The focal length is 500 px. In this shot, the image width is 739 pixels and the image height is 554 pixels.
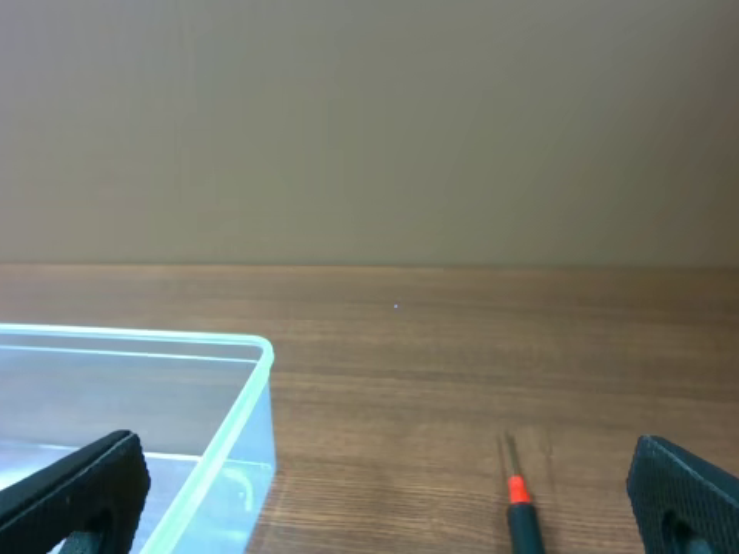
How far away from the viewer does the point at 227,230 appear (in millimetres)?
667

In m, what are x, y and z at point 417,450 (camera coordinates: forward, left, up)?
(0.353, -0.035, -0.123)

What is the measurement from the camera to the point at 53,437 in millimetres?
390

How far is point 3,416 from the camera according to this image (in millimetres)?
391

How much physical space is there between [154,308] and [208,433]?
10.39 inches

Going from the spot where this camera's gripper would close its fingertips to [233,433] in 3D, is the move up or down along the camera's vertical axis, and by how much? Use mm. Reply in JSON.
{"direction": "down", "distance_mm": 43}

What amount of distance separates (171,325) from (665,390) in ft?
1.56

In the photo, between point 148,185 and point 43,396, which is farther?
point 148,185

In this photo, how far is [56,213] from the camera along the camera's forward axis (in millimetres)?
693

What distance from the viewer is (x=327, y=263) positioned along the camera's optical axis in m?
0.67

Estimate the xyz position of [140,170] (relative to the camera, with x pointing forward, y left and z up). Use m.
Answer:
(0.647, 0.291, 0.137)

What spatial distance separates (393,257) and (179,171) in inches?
11.53

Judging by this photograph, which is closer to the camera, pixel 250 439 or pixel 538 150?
pixel 250 439

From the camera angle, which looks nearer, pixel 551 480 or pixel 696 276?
pixel 551 480

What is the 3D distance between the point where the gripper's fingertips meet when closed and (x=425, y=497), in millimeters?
247

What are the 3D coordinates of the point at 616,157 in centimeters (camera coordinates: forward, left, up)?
(55.6, -28.2, 13.6)

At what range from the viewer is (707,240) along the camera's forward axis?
1.902 feet

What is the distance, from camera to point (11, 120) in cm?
64.5

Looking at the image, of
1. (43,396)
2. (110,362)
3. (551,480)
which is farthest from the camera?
(43,396)

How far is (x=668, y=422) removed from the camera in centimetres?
36.0

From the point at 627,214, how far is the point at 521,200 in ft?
0.42

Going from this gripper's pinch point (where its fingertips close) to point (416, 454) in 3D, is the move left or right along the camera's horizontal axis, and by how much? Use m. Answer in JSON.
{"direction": "right", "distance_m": 0.030}

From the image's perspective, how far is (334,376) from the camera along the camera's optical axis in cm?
43.9

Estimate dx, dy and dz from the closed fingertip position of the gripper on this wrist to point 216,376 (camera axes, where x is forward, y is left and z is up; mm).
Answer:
(242, 105, -32)

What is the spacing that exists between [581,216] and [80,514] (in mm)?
603

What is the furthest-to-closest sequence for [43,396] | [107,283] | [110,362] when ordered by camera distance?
1. [107,283]
2. [43,396]
3. [110,362]

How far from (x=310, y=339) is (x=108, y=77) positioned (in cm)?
40.4
